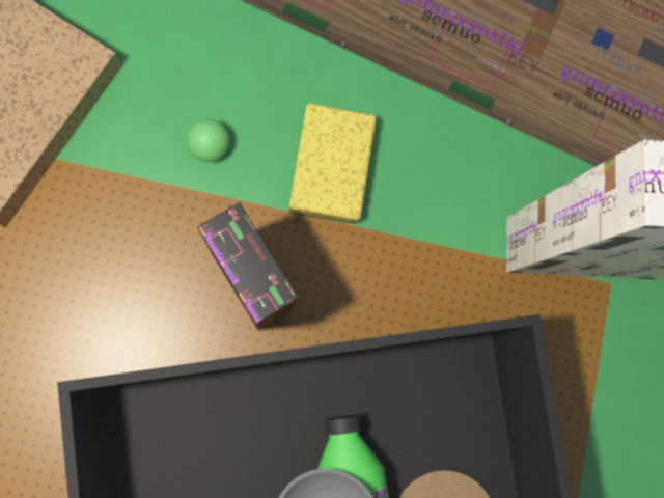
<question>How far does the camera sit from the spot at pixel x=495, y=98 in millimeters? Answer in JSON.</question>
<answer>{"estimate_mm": 1602}</answer>
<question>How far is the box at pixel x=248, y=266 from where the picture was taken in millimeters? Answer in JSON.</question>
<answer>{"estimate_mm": 569}</answer>
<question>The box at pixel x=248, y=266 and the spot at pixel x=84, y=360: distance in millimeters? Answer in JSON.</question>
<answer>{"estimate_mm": 227}</answer>
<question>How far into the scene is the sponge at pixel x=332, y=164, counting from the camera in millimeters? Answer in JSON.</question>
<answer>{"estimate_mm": 716}</answer>
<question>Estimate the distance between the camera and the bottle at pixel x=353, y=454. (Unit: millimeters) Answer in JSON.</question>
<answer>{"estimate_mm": 655}</answer>
